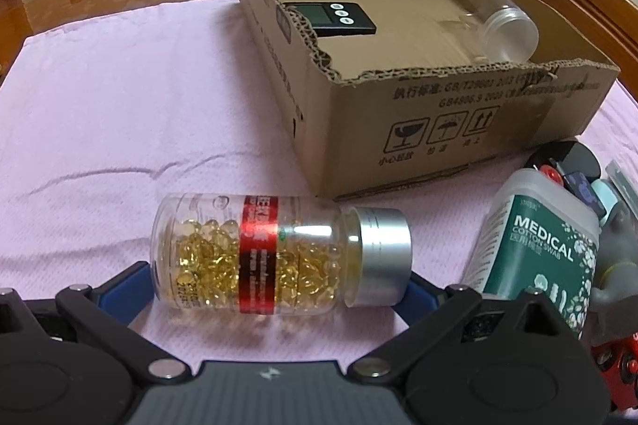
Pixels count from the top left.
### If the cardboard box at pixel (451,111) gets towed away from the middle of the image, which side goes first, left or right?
right

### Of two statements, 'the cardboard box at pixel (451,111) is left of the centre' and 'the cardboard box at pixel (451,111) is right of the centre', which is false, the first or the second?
the first

